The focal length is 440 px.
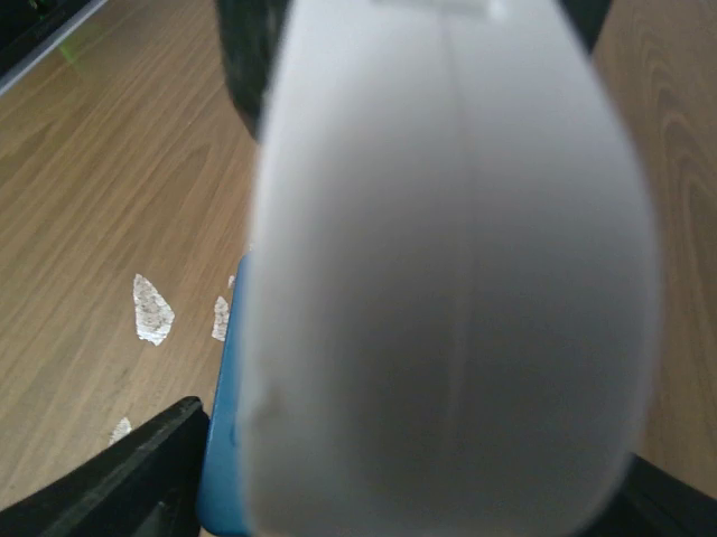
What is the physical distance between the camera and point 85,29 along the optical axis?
30.4 centimetres

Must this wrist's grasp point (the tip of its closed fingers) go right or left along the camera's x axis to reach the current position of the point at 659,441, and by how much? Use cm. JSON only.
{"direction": "right", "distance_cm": 11.5}

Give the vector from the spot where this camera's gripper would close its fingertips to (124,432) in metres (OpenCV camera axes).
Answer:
(-0.086, 0.026, 0.063)

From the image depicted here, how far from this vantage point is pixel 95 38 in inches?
11.75

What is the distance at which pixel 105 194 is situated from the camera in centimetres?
22.1

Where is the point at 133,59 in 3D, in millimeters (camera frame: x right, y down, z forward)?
(-150, -139, 287)

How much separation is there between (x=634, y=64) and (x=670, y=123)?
0.222ft

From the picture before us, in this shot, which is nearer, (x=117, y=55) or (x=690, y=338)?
(x=690, y=338)

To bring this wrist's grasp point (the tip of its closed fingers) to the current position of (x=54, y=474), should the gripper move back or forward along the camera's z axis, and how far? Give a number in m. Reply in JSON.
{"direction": "forward", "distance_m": 0.054}

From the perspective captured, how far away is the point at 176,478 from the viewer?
82 mm

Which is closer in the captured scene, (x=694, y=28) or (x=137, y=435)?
(x=137, y=435)

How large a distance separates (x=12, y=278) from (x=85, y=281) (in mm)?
32

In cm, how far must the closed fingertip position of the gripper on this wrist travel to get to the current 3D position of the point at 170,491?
4.0

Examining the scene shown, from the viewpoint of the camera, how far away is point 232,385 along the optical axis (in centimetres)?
8.5

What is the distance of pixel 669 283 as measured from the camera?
20.9cm

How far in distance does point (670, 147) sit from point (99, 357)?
0.330 metres

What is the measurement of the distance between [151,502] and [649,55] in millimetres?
410

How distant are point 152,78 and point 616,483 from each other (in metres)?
0.313

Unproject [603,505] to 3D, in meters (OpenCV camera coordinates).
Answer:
(0.036, 0.035, 0.064)

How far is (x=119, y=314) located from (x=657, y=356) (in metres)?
0.231

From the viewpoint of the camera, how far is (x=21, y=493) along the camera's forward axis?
0.146 meters

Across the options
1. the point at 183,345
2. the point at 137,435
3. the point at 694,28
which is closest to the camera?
the point at 137,435

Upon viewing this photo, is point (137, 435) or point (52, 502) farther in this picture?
point (137, 435)

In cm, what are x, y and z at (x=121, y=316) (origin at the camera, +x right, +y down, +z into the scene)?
(-10.1, 1.9, 18.4)

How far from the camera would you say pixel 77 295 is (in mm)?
188

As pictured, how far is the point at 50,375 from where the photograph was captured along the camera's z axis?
0.554 feet

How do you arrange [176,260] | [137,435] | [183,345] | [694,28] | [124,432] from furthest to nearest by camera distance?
[694,28]
[176,260]
[183,345]
[124,432]
[137,435]
